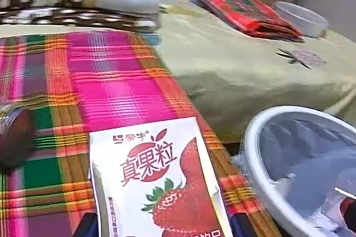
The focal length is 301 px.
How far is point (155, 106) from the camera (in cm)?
33.3
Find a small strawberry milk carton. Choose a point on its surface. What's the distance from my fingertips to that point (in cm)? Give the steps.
Where the fingertips would meet: at (163, 221), depth ≈ 13.1 cm
Small strawberry milk carton: at (163, 197), depth ≈ 11.2 cm
Forward = object depth - fingertip depth = 11.2 - 13.1 = -1.9 cm
Right of the fingertips ≈ 0.0 cm
Down from the fingertips ≈ -1.5 cm
Straight-line distance = √(forward² + right² + down²) = √((-1.9)² + 0.0² + (-1.5)²) = 2.4 cm
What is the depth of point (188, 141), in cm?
12.7
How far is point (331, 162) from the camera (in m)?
0.396
